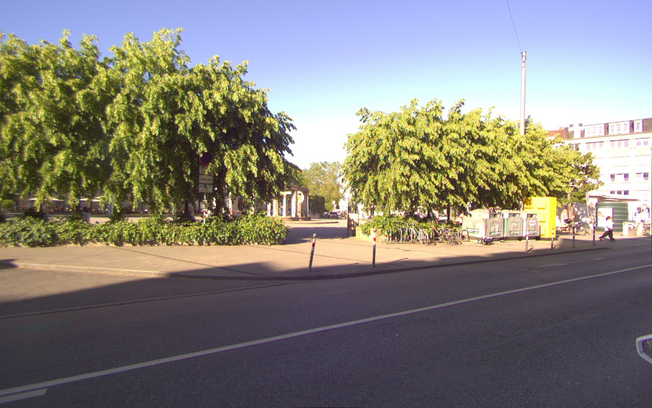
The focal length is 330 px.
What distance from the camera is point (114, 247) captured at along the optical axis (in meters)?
11.5

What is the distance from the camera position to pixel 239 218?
14.5 m

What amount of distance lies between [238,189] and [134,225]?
4.12 m

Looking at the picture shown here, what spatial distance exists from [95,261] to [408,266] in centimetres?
852

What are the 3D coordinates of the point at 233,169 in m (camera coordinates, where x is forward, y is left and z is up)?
(13.19, 3.76, 1.42)

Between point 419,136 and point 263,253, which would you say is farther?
point 419,136

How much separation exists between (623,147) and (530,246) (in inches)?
2749

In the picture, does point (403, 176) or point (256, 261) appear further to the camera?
point (403, 176)

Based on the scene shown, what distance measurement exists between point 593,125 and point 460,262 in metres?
77.7

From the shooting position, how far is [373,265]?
940cm

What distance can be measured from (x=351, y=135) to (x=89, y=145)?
11427 millimetres

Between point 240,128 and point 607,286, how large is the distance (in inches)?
485

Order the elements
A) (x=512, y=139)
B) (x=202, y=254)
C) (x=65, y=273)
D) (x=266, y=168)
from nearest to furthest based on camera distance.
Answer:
(x=65, y=273)
(x=202, y=254)
(x=266, y=168)
(x=512, y=139)

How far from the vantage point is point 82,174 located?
11528 mm

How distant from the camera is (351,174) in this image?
16870 millimetres

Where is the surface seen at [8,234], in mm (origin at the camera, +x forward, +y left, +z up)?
(11615, 11114, -932)

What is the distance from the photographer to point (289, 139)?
14813mm

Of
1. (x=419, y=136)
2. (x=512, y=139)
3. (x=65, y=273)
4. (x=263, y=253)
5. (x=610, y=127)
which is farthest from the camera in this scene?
(x=610, y=127)

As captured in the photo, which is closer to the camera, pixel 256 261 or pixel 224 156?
pixel 256 261

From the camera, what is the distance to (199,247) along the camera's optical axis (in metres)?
12.1

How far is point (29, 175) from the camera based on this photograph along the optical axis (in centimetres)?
1184

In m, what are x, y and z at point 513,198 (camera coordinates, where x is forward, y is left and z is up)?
(19.41, -10.77, 0.47)

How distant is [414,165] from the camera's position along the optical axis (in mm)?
16312
